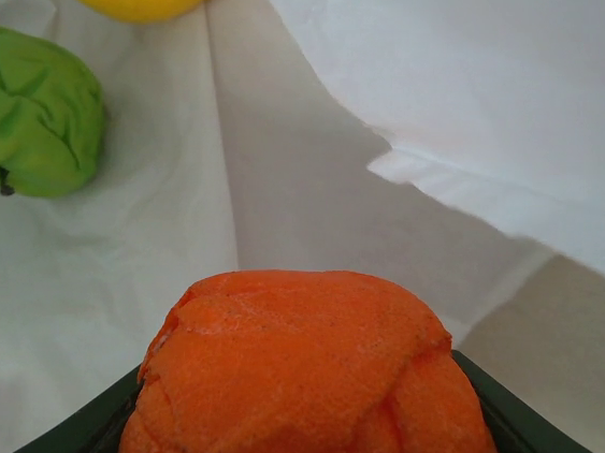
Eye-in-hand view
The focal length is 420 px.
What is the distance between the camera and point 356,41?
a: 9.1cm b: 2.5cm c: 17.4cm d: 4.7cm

c

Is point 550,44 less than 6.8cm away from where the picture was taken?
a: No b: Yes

a

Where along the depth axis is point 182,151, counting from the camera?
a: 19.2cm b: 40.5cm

a

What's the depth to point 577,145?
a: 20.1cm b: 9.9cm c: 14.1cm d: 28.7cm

c

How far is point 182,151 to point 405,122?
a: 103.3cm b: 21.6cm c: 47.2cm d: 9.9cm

d

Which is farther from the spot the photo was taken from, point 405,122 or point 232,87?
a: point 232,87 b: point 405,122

a

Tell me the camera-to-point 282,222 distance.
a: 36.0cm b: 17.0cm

b

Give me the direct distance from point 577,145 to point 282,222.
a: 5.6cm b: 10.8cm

b

